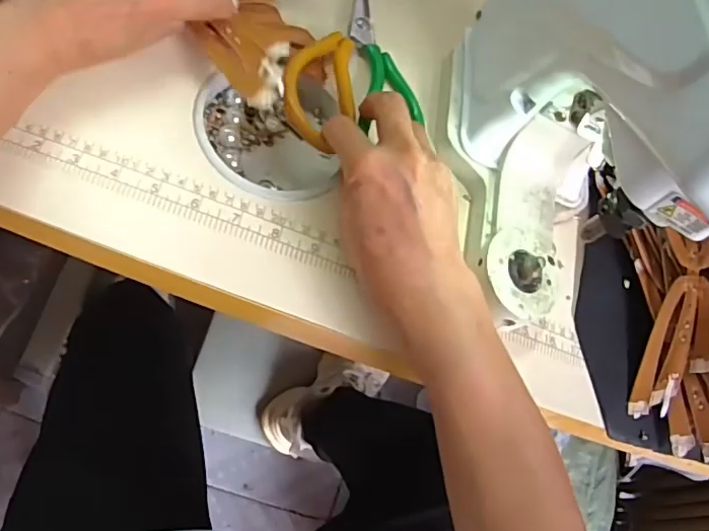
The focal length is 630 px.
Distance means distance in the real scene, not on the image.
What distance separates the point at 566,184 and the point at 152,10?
308mm

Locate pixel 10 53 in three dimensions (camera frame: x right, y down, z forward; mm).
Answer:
(-171, -110, 272)

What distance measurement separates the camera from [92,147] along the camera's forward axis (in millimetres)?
344

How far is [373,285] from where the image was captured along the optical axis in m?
0.336

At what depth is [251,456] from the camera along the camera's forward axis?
105.4cm

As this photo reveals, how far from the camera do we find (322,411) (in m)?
0.944

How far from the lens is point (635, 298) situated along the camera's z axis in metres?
0.460

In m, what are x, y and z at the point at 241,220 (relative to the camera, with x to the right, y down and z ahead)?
(-0.067, -0.027, 0.365)

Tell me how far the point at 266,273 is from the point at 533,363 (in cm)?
19.4

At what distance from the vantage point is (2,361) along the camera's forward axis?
0.900 meters

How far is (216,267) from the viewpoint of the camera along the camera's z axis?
35.5cm

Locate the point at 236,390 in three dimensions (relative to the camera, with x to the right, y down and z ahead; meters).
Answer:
(-0.188, 0.208, 1.014)

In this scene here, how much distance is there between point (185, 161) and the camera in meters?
0.365

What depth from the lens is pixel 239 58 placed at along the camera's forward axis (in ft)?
1.241
